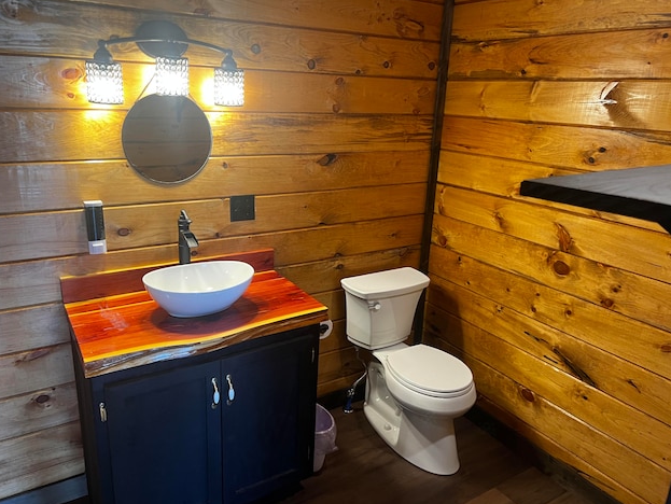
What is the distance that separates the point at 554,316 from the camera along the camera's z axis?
226 centimetres

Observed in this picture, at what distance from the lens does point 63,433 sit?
204cm

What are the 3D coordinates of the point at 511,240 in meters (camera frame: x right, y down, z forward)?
(0.80, -0.05, 2.40)

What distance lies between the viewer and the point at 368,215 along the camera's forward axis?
2623 millimetres

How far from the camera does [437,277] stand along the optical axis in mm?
2866

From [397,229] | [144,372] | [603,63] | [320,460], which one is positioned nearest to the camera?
[144,372]

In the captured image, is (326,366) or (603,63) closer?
(603,63)

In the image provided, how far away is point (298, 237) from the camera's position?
7.94ft

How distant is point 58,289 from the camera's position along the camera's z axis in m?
1.90

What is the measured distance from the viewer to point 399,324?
8.38 feet

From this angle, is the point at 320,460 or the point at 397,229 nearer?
the point at 320,460

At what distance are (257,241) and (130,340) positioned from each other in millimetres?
779

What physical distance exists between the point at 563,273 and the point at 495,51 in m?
1.03

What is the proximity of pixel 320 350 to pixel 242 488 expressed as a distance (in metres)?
0.84

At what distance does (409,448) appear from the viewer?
95.2 inches

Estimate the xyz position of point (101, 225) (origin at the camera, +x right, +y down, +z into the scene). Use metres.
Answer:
(-0.84, -0.10, 1.88)

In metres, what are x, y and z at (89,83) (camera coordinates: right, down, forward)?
(-0.82, -0.56, 1.74)

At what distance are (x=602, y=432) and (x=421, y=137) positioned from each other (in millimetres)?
1565

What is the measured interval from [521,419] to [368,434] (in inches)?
29.0

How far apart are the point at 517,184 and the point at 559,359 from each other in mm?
781

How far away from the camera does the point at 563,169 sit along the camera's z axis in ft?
7.04

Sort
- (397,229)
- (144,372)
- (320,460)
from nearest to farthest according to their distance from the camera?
(144,372) → (320,460) → (397,229)

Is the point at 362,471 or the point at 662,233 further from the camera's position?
the point at 362,471
